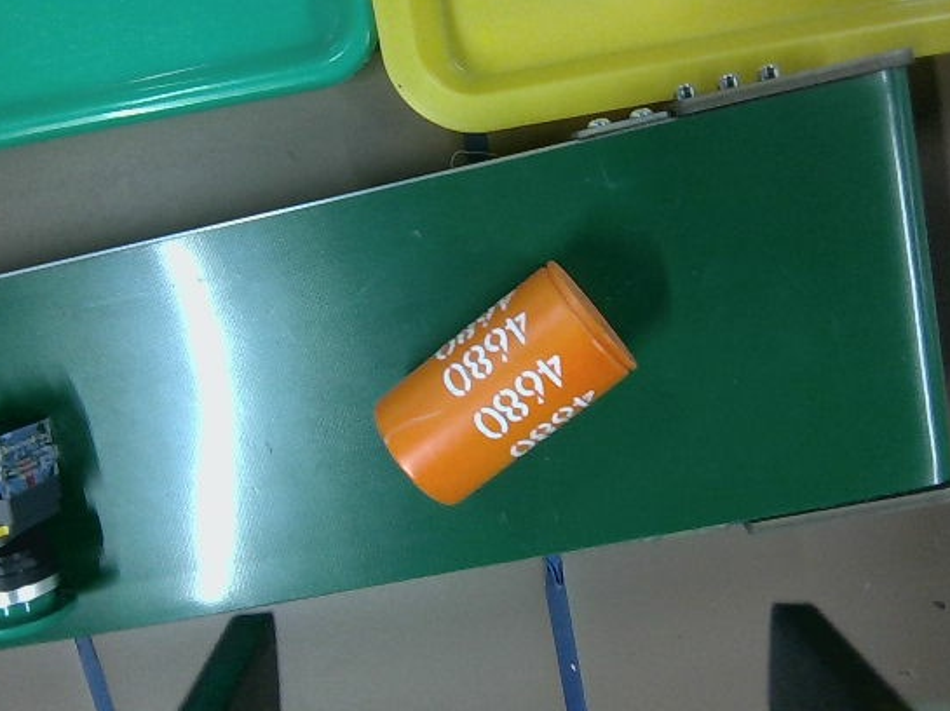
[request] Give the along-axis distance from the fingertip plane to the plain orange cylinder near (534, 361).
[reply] Roughly 97 millimeters ahead of the tips.
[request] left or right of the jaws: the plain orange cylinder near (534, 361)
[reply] right
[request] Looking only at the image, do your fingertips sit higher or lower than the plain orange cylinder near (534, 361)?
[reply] The fingertips are lower in the image.
